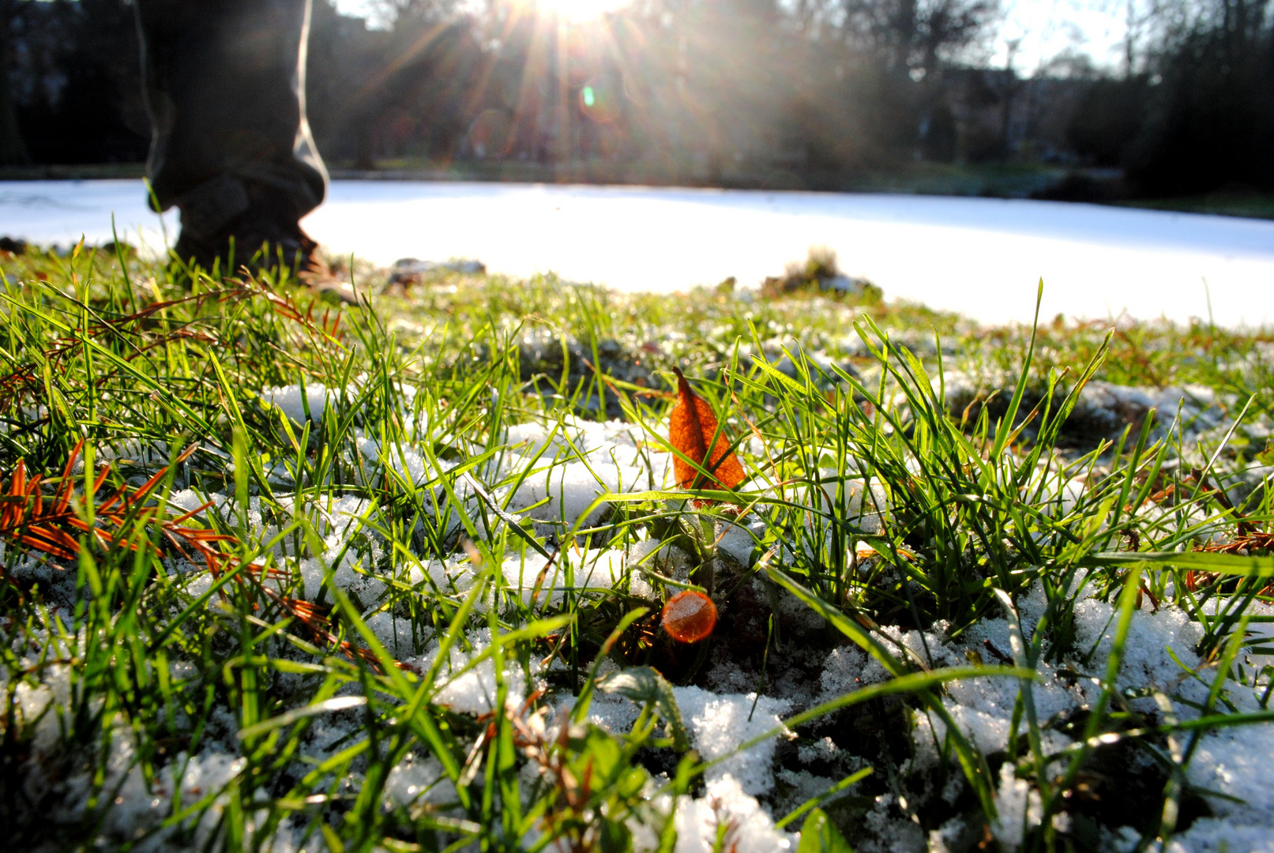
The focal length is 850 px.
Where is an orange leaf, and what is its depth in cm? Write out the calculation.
Position in the image: (696, 443)
Endpoints: (673, 368), (723, 490)
Size in pixels = √((723 − 673)² + (490 − 368)²) = 132 px
Actual size ≈ 4.1 cm
Distance = focal length × actual size ÷ size in pixels = 850 × 4.1 ÷ 132 = 26.4 cm
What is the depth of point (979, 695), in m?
0.202
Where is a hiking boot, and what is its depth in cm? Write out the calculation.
Position in the image: (249, 246)
Endpoints: (174, 247), (317, 246)
Size in pixels = √((317 − 174)² + (247 − 246)²) = 143 px
Actual size ≈ 13.8 cm
Distance = focal length × actual size ÷ size in pixels = 850 × 13.8 ÷ 143 = 82.0 cm
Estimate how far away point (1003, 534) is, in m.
0.218
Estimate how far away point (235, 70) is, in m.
0.786
